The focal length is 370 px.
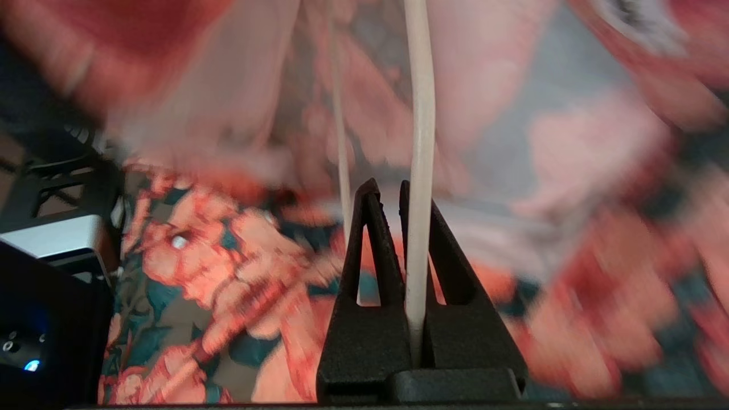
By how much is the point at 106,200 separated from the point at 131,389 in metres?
0.29

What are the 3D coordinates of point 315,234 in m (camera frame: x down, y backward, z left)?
(0.025, -0.310, 0.041)

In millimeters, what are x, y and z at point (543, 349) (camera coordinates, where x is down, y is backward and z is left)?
(80, -200, -98)

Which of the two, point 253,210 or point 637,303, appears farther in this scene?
point 253,210

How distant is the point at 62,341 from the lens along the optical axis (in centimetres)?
36.7

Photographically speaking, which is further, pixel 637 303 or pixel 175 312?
pixel 175 312

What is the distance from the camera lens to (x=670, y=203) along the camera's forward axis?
0.20 m

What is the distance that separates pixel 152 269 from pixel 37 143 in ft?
1.06

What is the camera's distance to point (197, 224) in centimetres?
38.0

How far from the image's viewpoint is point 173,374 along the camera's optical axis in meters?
0.30

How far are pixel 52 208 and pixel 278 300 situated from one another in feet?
1.45

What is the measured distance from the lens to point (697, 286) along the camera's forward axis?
7.01 inches

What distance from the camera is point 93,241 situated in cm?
46.0

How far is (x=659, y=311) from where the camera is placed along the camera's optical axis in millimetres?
182

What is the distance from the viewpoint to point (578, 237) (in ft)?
0.74

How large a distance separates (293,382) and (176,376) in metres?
0.12

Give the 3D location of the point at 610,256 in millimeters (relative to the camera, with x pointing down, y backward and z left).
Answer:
(30, -208, -141)

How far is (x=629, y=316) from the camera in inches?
7.36

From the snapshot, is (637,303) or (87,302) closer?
(637,303)

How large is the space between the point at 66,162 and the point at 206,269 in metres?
0.38

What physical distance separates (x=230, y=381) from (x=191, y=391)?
3.9cm
